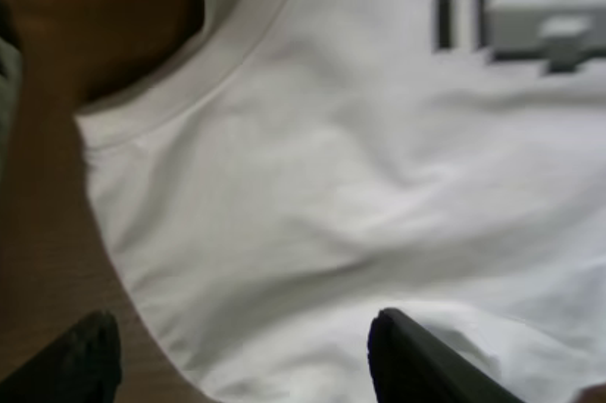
(1) What lateral offset separates the white T-shirt at pixel (x=341, y=174) from the gripper's fingertips in millimetres?
Solution: Roughly 44 mm to the right for the white T-shirt at pixel (x=341, y=174).
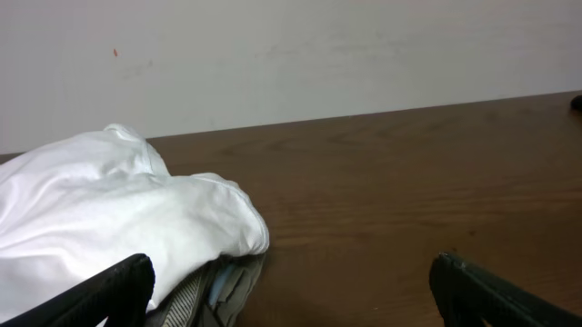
(2) What lateral offset separates the white garment at pixel (x=97, y=207) from the gripper's fingertips in millimetres?
Solution: Roughly 145 mm to the left for the white garment at pixel (x=97, y=207).
